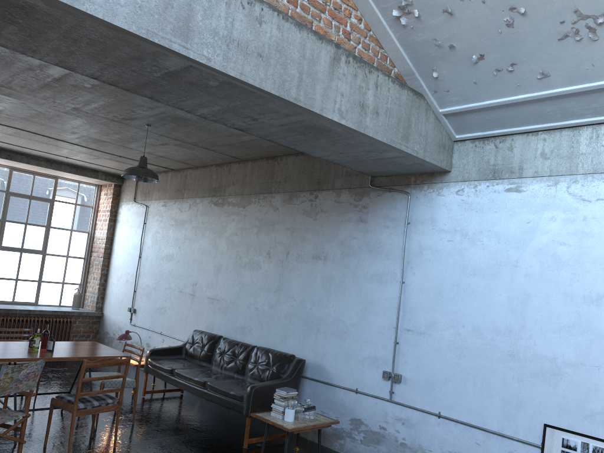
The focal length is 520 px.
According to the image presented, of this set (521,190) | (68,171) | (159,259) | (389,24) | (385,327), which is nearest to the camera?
(389,24)

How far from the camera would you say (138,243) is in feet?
35.6

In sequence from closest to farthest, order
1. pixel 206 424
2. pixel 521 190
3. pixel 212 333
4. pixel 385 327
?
pixel 521 190
pixel 385 327
pixel 206 424
pixel 212 333

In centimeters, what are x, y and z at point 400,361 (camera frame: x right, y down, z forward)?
(112, 155, 597)

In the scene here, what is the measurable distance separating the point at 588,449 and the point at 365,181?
374cm

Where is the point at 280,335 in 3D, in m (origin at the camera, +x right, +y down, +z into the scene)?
(-0.31, 1.55, 7.43)

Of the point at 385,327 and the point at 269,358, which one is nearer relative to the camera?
the point at 385,327

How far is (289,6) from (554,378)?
4.03 metres

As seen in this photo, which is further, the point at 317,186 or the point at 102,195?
the point at 102,195

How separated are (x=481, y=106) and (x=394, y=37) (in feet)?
3.71

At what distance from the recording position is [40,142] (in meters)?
9.14

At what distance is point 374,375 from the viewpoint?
244 inches

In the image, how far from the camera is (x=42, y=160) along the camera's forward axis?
1063 cm

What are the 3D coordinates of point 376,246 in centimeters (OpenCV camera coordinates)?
(92, 24, 647)

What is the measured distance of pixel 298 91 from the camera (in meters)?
4.21

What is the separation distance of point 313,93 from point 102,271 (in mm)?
8819

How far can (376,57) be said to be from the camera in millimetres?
5076

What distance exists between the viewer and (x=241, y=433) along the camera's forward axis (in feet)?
22.0

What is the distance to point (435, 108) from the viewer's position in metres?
5.57

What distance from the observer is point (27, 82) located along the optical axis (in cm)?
593

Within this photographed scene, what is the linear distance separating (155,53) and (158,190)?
7.37 m

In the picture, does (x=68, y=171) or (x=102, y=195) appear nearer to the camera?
(x=68, y=171)

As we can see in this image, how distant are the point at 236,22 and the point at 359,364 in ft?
14.0
